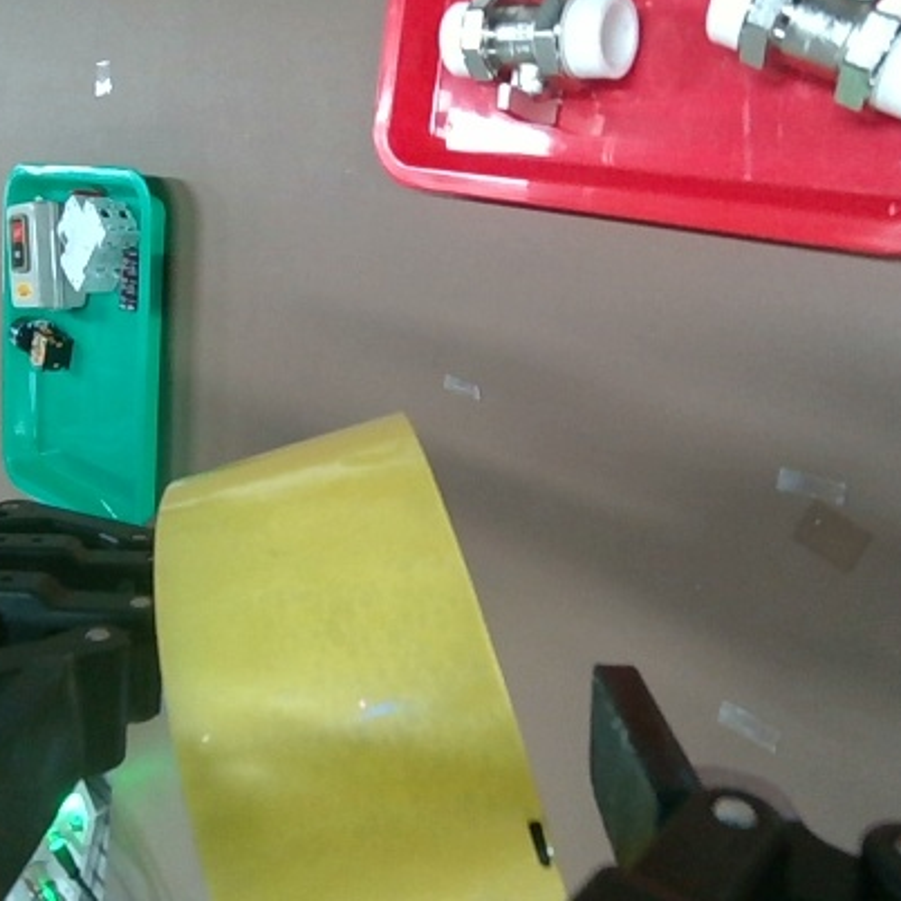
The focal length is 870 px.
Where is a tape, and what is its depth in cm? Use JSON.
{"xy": [355, 765], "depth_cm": 15.9}
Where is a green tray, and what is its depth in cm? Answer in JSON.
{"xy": [79, 424], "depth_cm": 86.3}
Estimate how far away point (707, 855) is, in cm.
9.7
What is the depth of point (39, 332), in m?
0.851
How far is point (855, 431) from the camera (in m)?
0.397
